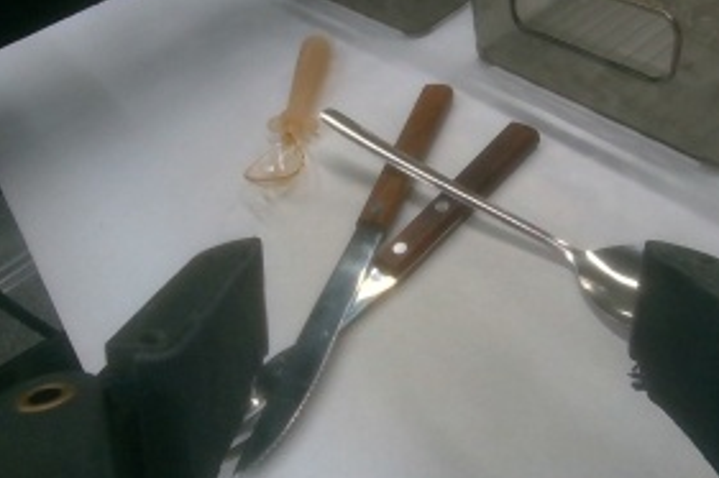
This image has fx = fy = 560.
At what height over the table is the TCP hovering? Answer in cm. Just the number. 9.1
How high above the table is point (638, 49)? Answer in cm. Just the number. 4.3
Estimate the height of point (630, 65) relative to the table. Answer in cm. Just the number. 3.4
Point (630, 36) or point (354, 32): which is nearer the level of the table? point (354, 32)
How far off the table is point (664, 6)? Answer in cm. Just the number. 6.5
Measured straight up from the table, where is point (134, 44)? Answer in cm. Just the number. 0.0
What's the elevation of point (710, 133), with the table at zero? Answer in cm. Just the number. 1.8
